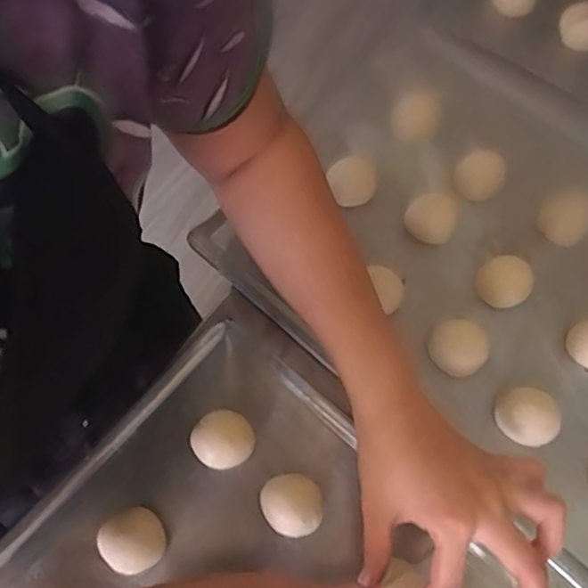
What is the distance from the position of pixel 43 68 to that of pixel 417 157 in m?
0.39

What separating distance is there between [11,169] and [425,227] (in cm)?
36.1

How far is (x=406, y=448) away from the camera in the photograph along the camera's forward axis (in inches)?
12.90

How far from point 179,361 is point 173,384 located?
0.72 inches

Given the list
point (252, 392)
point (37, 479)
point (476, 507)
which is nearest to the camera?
point (476, 507)

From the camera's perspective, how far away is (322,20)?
0.89 meters

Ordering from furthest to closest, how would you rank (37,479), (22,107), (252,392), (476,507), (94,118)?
1. (252,392)
2. (37,479)
3. (476,507)
4. (94,118)
5. (22,107)

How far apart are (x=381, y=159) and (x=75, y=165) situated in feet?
1.21

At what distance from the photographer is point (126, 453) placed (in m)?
0.42

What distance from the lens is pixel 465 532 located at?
12.10 inches

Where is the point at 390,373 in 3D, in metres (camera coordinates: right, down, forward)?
(0.058, 0.048, 0.345)

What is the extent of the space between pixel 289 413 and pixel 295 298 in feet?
0.35

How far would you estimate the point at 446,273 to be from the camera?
493 millimetres

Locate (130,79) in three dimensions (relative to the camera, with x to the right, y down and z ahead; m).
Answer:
(-0.060, -0.079, 0.212)

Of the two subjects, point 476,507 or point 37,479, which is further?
point 37,479

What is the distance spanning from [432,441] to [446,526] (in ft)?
0.15

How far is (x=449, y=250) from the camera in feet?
1.63

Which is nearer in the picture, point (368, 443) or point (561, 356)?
point (368, 443)

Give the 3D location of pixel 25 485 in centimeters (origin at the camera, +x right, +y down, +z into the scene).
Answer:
(-17.1, 12.2, 36.6)

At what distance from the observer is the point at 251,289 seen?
0.47m

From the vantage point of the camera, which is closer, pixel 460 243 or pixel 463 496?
pixel 463 496

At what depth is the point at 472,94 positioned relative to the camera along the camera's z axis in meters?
0.55

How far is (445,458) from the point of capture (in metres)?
0.33
